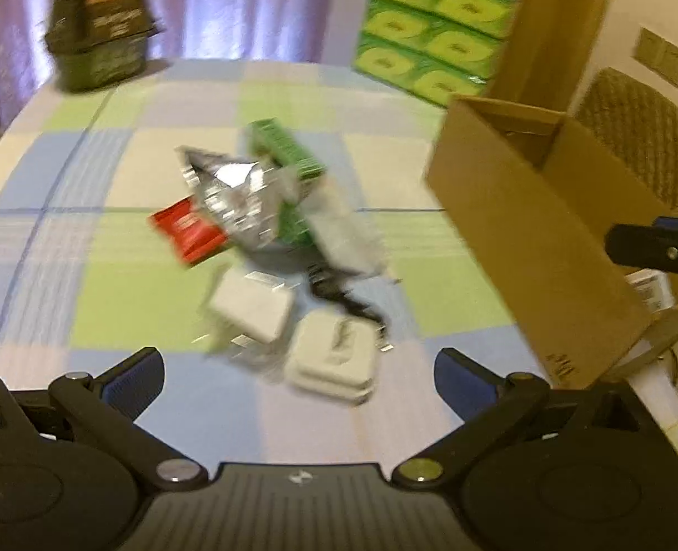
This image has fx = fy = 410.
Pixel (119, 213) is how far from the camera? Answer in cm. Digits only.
37.6
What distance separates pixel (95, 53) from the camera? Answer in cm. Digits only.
48.2
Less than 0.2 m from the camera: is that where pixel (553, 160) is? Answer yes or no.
No
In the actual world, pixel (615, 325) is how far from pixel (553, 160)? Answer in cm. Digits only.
35.5
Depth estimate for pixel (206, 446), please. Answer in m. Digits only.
0.250
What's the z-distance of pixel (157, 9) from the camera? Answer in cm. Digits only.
118.3
